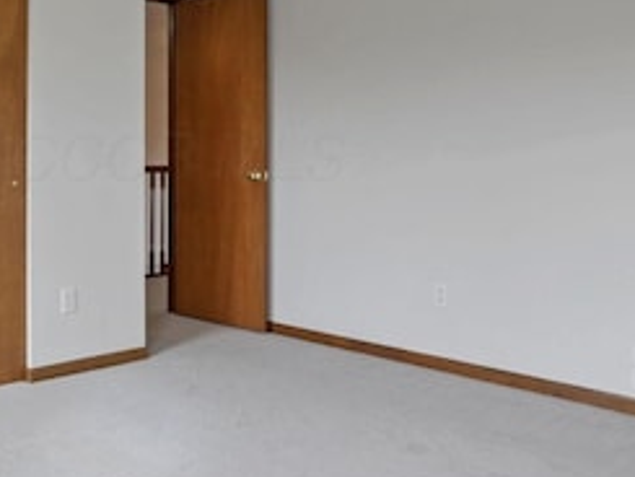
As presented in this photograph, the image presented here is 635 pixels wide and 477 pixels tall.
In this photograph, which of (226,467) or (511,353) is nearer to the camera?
(226,467)

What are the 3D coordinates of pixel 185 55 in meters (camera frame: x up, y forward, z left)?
(1.23, 5.15, 0.90)

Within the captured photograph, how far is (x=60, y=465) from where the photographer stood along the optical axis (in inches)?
108

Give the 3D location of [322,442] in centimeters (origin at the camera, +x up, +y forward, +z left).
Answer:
(-76, 313, 0)

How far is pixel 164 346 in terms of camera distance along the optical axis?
4.48 metres

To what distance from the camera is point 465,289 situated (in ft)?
13.6

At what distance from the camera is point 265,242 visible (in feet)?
16.0

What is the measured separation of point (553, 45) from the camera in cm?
376

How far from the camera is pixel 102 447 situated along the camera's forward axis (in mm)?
2925

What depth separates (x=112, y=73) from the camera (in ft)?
12.8

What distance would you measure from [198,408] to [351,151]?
1.77m

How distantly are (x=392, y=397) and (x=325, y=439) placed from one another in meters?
0.66

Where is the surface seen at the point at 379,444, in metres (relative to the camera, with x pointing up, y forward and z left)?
(-0.76, 3.15, -0.21)

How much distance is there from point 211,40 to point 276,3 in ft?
1.70

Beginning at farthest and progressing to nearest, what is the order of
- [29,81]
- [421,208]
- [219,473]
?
1. [421,208]
2. [29,81]
3. [219,473]

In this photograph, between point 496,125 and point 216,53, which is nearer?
point 496,125

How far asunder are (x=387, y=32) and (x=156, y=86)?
10.9ft

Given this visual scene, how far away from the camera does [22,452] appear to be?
2826 millimetres

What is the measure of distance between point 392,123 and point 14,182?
2.02 metres

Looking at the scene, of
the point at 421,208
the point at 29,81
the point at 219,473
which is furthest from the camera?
the point at 421,208

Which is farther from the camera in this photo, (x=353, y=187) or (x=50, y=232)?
(x=353, y=187)

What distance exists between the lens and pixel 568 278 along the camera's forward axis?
3.82 m

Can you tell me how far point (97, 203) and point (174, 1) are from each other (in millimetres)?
1900
